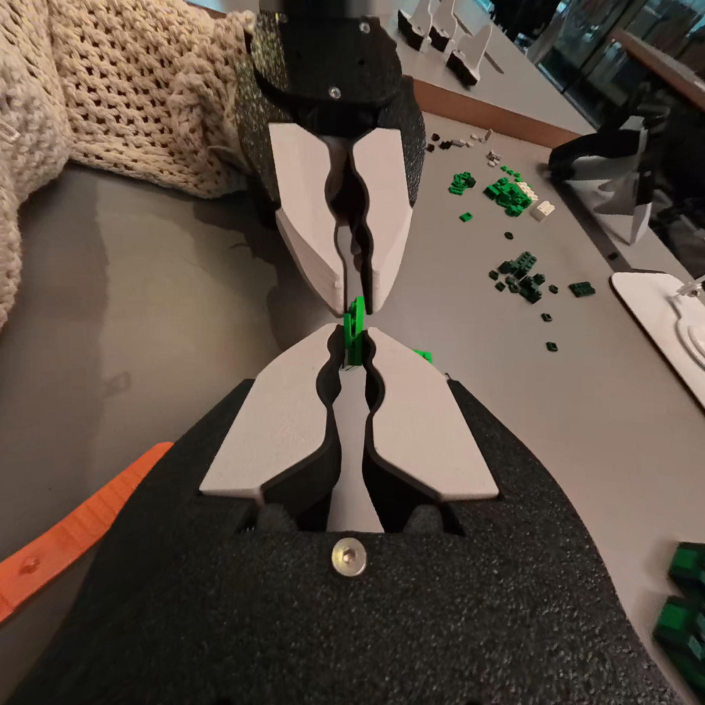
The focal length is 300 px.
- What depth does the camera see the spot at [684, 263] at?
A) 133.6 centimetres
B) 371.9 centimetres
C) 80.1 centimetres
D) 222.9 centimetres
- D
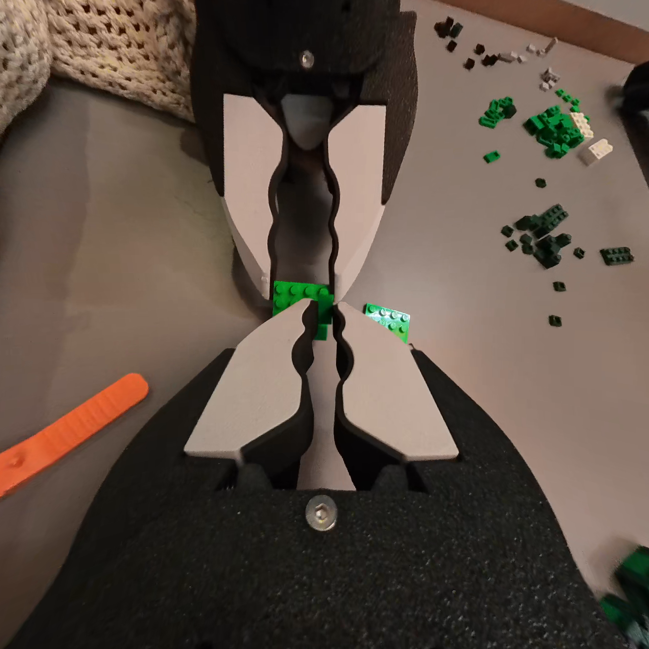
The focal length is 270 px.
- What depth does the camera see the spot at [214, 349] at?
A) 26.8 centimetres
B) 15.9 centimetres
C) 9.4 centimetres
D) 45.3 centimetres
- B
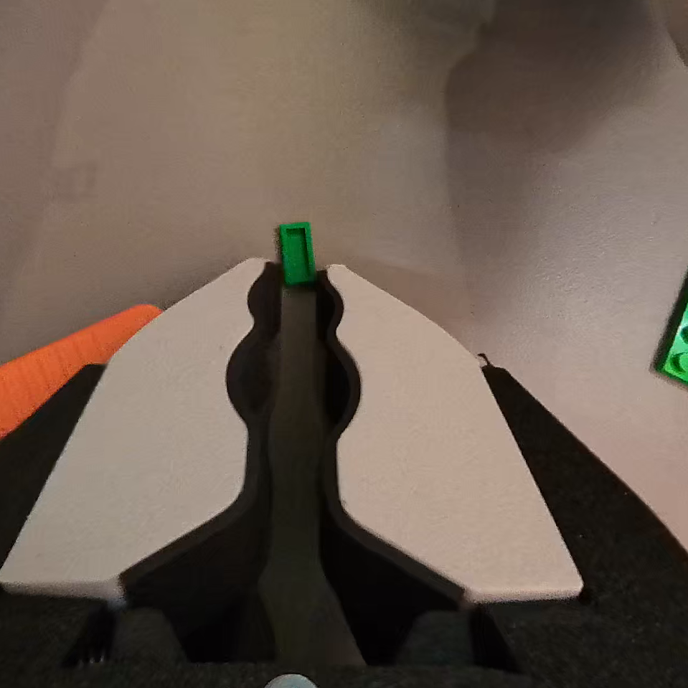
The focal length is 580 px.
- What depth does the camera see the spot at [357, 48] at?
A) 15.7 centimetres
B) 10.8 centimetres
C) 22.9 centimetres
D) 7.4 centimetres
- A
